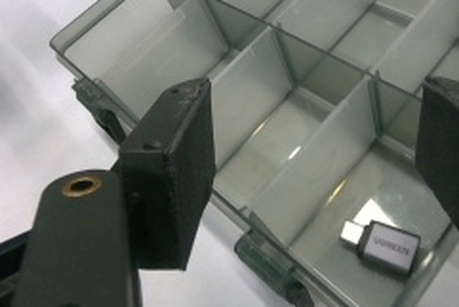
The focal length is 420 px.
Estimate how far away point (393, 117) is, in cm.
15.5
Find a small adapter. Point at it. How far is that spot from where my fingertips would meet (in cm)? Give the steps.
Where the fingertips would meet: at (319, 142), depth ≈ 11.2 cm
Small adapter: at (381, 245), depth ≈ 14.3 cm
Forward = object depth - fingertip depth = 14.3 - 11.2 = 3.1 cm
Right of the fingertips ≈ 2.4 cm
Down from the fingertips ≈ 3.7 cm
Distance = √(forward² + right² + down²) = √(3.1² + 2.4² + 3.7²) = 5.4 cm
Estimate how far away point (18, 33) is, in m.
0.291
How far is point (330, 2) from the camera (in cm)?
19.0
